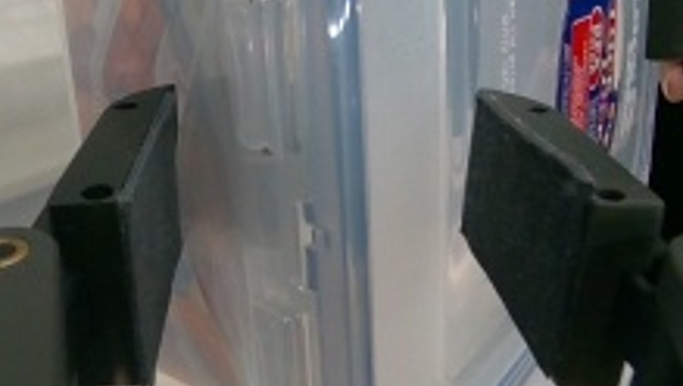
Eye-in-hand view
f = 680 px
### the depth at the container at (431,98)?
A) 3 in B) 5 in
B

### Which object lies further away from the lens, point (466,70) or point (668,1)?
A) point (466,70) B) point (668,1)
B

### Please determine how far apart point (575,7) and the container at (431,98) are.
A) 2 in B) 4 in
B

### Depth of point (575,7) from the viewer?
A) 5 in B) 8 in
B

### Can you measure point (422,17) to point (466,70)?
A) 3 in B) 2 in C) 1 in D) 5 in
C

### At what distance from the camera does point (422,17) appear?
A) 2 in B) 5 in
B

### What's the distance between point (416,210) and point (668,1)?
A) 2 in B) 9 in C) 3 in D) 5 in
D

